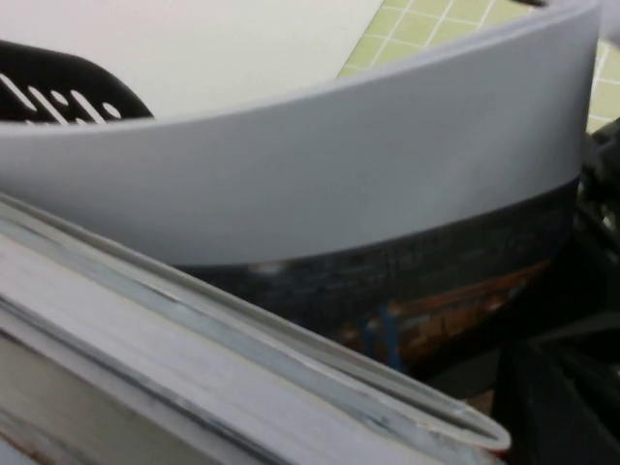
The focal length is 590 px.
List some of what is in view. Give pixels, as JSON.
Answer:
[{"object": "book", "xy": [339, 184]}]

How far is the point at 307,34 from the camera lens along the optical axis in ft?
1.852

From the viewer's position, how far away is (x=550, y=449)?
0.079 metres

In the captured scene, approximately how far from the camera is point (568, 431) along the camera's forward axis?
83 mm

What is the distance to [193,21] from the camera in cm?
58.8

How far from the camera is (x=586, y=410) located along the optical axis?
0.289 feet

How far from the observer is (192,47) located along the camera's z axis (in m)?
0.567
